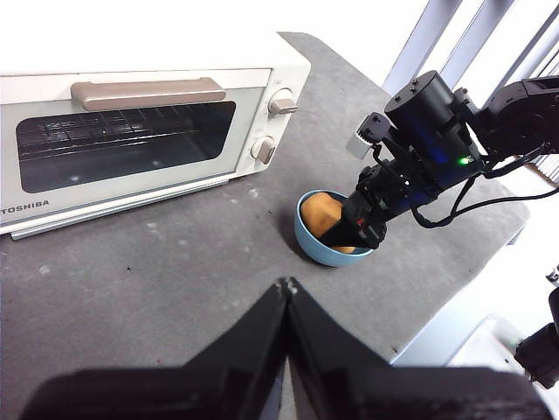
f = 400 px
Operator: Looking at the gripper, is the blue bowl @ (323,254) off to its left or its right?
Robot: Right
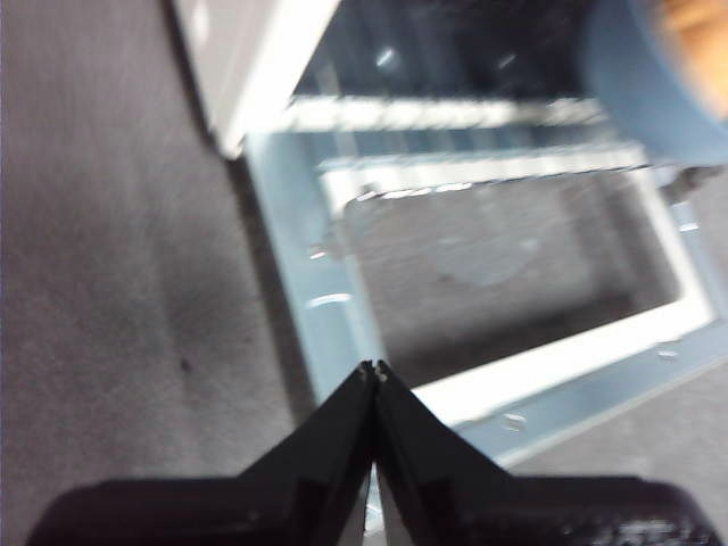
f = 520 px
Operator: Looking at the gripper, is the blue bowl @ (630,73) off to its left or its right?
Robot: Right
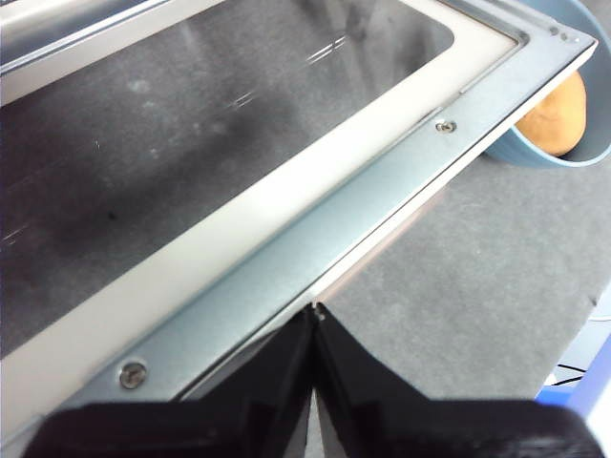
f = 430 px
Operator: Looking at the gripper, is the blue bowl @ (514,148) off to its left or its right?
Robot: Right
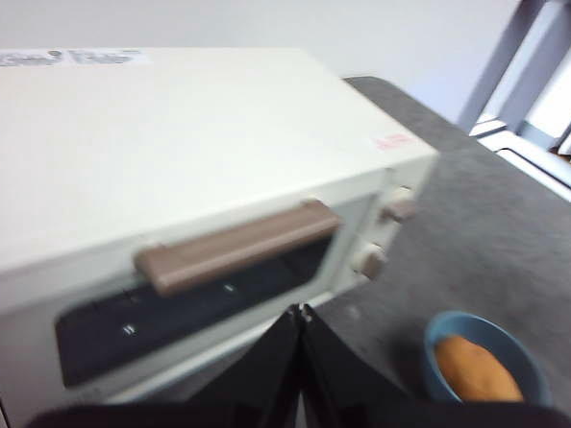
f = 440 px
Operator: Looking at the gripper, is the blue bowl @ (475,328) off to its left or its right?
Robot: Right
